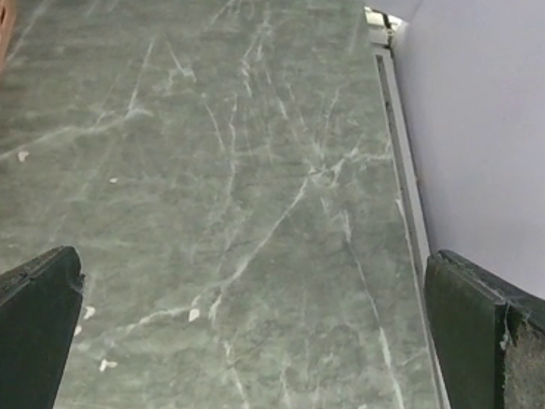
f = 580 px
camera distance: the surface at (408, 146) less than the surface at (274, 258)? (Y/N) -> N
Estimate the distance from the camera to the surface at (525, 84). Tell me briefly. -> The surface at (525, 84) sits about 46.7 centimetres away.
What's the depth to the surface at (473, 200)? Tell me briefly. -> I'd estimate 52.8 centimetres.
